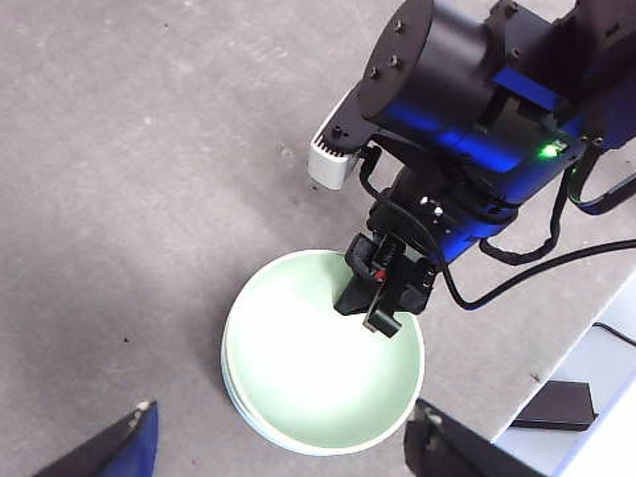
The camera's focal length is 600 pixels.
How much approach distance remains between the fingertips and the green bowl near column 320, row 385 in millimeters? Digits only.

285

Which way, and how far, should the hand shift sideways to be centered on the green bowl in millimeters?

right: 27

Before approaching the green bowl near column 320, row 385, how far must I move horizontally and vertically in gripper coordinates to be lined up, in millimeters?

right: 27 and down: 145

